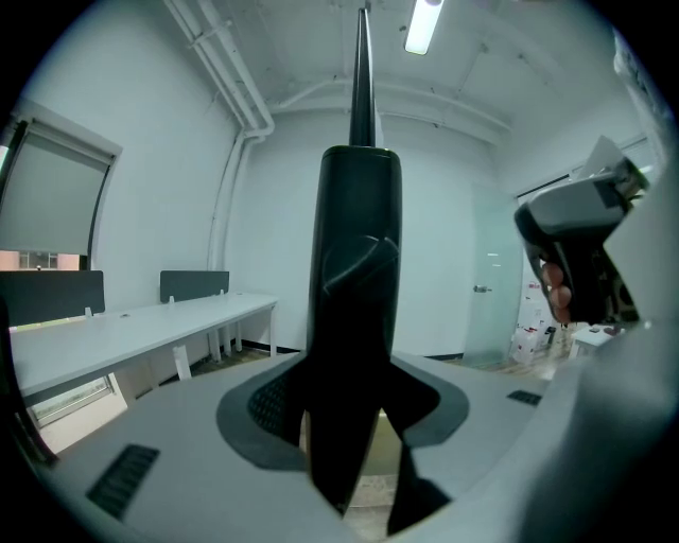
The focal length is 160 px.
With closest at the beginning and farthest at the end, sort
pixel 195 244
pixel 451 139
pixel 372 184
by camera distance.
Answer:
pixel 372 184, pixel 195 244, pixel 451 139

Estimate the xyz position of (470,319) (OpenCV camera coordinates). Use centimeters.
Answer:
(167.8, 62.4, 168.7)

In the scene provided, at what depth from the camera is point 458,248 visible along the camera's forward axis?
1.68 metres

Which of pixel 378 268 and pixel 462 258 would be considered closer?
pixel 378 268

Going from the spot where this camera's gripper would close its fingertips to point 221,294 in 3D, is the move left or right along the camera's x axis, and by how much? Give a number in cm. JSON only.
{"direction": "left", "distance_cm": 130.7}

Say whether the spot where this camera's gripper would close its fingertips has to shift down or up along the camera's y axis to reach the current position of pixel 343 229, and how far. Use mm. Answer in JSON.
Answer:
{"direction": "up", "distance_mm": 75}

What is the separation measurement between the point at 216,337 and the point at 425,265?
8.137ft

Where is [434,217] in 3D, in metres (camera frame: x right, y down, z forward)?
(1.114, -0.637, 1.687)

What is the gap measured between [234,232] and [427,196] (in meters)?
2.37

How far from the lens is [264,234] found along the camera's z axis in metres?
1.74

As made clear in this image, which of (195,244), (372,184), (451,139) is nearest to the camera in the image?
(372,184)

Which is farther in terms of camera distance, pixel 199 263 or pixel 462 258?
pixel 462 258

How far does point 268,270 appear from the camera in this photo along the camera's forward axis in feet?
5.76

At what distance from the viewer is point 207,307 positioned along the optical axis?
103.0cm

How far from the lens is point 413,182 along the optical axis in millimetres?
1687

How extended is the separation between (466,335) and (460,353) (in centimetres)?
26.2

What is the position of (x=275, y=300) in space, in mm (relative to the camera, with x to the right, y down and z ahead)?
(-711, 319, 1664)

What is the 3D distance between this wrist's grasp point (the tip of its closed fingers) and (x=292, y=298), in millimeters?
1761

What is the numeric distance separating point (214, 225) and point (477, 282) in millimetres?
3196

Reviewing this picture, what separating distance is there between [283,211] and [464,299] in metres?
2.43

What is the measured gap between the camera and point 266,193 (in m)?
1.73

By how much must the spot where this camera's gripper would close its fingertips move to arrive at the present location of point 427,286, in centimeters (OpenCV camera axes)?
(98.9, 12.4, 159.8)

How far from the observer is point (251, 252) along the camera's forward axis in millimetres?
1749

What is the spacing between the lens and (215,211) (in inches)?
57.07

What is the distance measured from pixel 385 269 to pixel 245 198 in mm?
2243

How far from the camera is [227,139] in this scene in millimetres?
1328

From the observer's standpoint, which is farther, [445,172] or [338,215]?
[445,172]
